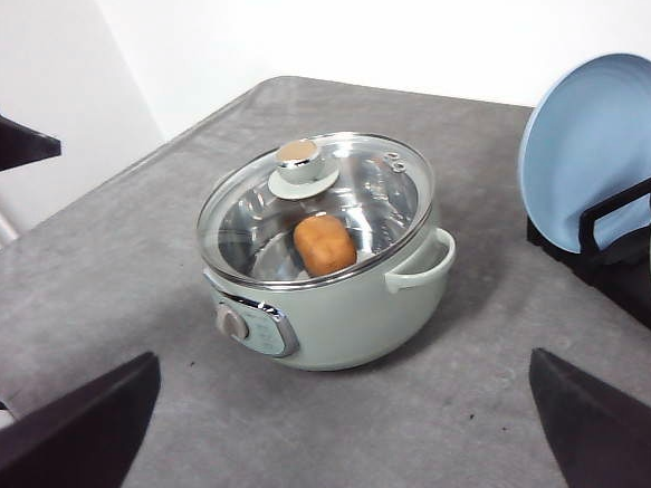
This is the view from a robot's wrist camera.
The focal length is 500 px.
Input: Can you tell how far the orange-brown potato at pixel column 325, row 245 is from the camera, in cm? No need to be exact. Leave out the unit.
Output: 51
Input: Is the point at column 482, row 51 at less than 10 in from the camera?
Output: nope
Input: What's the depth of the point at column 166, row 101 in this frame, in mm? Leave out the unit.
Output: 1521
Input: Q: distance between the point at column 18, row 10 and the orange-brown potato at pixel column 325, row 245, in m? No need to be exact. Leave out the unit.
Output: 1.21
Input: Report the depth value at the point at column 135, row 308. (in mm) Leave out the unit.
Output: 647
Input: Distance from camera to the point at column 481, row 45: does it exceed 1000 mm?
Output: nope
